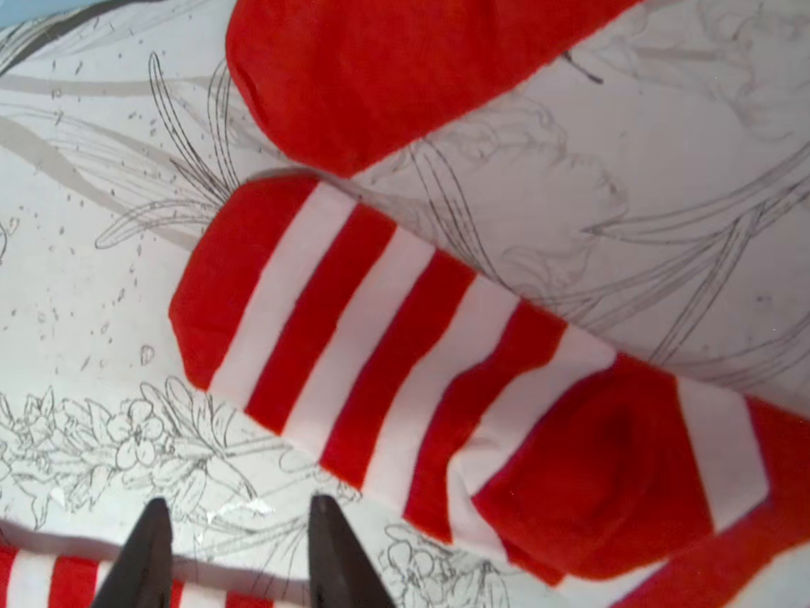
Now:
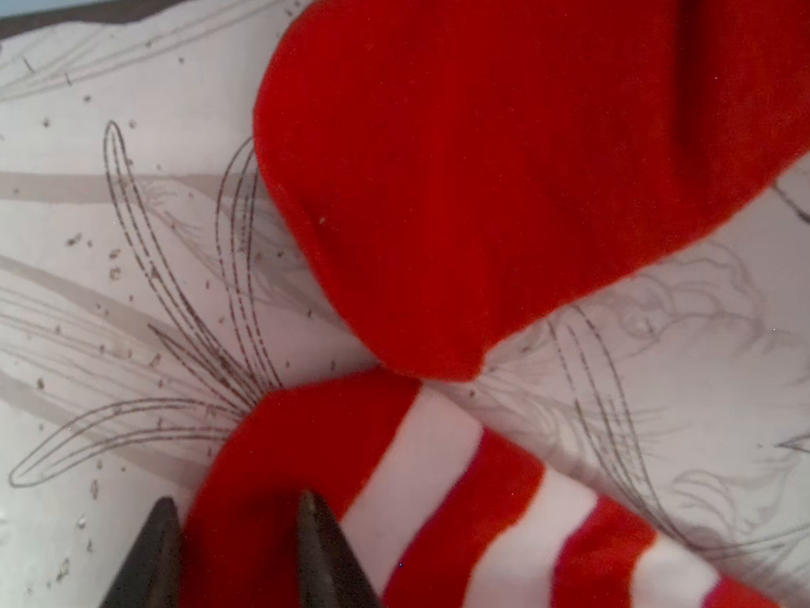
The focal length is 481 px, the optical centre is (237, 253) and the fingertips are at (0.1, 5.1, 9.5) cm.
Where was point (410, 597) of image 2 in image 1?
[314, 306]
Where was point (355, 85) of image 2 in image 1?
[280, 16]
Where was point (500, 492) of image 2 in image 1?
[367, 241]
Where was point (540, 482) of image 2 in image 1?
[393, 234]
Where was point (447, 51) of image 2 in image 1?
out of view
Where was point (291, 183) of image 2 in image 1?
[243, 72]
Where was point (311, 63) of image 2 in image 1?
[256, 7]
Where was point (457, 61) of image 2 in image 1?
out of view
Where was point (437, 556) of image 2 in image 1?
[331, 283]
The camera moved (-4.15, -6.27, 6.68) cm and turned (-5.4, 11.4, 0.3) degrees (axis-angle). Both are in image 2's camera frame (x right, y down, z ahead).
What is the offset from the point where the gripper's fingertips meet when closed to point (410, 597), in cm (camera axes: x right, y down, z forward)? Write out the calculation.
Same point in image 1: (314, 306)
Lens distortion: small
Corrected for the turn = (314, 306) rotated by (5.4, -11.4, -0.3) degrees = (218, 260)
Disparity in y = 260 - 597 = -337 px
Pixels from centre = 260 - 253 = 7 px
Depth = (focal length * move down - pixels from centre * move ahead) / disparity = (481 * (-6.27) - 7 * 6.68) / (-337) = (-3015.87 - 46.76) / (-337) = -3062.63 / (-337) = 9.1 cm
Right of the camera: about 3.3 cm
Down from the camera: about 6.1 cm
Offset = (right, down, depth) - fingertips = (3.3, 6.1, 9.1) - (0.1, 5.1, 9.5) = (3.2, 1.0, -0.4) cm
If I closed now, would that point be between the fingertips? maybe
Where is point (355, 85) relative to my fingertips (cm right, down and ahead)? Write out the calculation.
Same point in image 1: (280, 16)
Lens distortion: small
Corrected for the turn = (280, 16) rotated by (5.4, -11.4, -0.3) degrees = (182, -44)
Disparity in x = 182 - 355 = -173 px
Pixels from centre = 182 - 237 = -55 px
Depth = (focal length * move right - pixels from centre * move ahead) / disparity = (481 * (-4.15) - (-55) * 6.68) / (-173) = (-1996.15 - (-367.4)) / (-173) = -1628.75 / (-173) = 9.4 cm
Right of the camera: about 2.3 cm
Down from the camera: about -3.1 cm
Offset = (right, down, depth) - fingertips = (2.3, -3.1, 9.4) - (0.1, 5.1, 9.5) = (2.2, -8.2, -0.1) cm
If I closed now, would that point be between the fingertips? no
